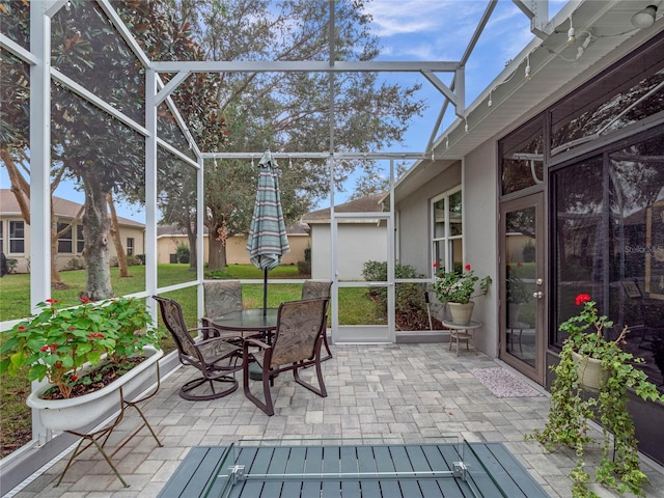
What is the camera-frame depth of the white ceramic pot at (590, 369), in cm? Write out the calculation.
Edges: (571, 352), (600, 389)
True span across the view ≈ 30.9 cm
Apparent span = √((600 − 571)² + (389 − 352)²) = 47 px
Focal length ≈ 340 px
Distance = focal length × true span ÷ apparent span = 340 × 30.9 ÷ 47 = 223.5 cm
